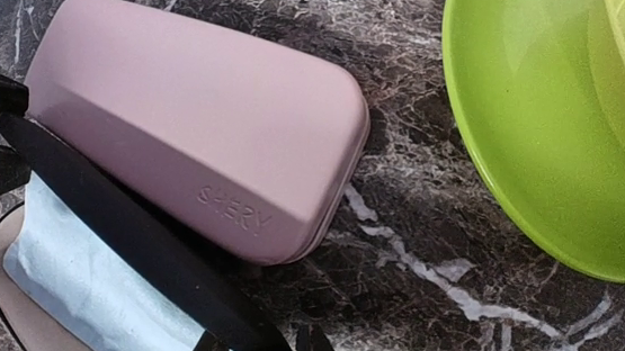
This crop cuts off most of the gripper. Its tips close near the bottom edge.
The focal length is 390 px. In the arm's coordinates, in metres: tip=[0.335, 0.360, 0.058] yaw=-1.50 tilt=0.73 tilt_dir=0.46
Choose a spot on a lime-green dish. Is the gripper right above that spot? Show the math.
Lime-green dish: at (535, 74)
Where the gripper would land: (262, 341)
Offset right in the picture ≈ 0.094 m
Offset up in the picture ≈ 0.081 m
Picture right, in the arm's axes = (cos(yaw), sin(yaw)) = (cos(-1.50), sin(-1.50)) = (0.071, -0.997)
Picture up, in the arm's axes = (-sin(yaw), cos(yaw)) = (0.997, 0.071)
Move = offset right × picture right + offset up × picture up = 0.094 × (0.071, -0.997) + 0.081 × (0.997, 0.071) = (0.087, -0.088) m
Goal = tip + move = (0.335, 0.360) + (0.087, -0.088) = (0.422, 0.272) m
Length of the move = √(0.087² + (-0.088)²) = 0.124 m
Lined up (within 0.02 m)? 0.124 ≥ 0.02, so no
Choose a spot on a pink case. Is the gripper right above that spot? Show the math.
Pink case: at (238, 131)
Where the gripper would land: (262, 341)
Offset right in the picture ≈ -0.013 m
Offset up in the picture ≈ 0.062 m
Picture right, in the arm's axes = (cos(yaw), sin(yaw)) = (cos(-1.50), sin(-1.50)) = (0.071, -0.997)
Picture up, in the arm's axes = (-sin(yaw), cos(yaw)) = (0.997, 0.071)
Move = offset right × picture right + offset up × picture up = -0.013 × (0.071, -0.997) + 0.062 × (0.997, 0.071) = (0.061, 0.017) m
Goal = tip + move = (0.335, 0.360) + (0.061, 0.017) = (0.396, 0.377) m
Length of the move = √(0.061² + 0.017²) = 0.063 m
Lined up (within 0.02 m)? 0.063 ≥ 0.02, so no
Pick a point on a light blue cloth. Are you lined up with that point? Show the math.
Light blue cloth: at (64, 268)
Where the gripper would land: (262, 341)
Offset right in the picture ≈ -0.107 m
Offset up in the picture ≈ 0.010 m
Picture right, in the arm's axes = (cos(yaw), sin(yaw)) = (cos(-1.50), sin(-1.50)) = (0.071, -0.997)
Picture up, in the arm's axes = (-sin(yaw), cos(yaw)) = (0.997, 0.071)
Move = offset right × picture right + offset up × picture up = -0.107 × (0.071, -0.997) + 0.010 × (0.997, 0.071) = (0.002, 0.107) m
Goal = tip + move = (0.335, 0.360) + (0.002, 0.107) = (0.337, 0.467) m
Length of the move = √(0.002² + 0.107²) = 0.107 m
Lined up (within 0.02 m)? 0.107 ≥ 0.02, so no
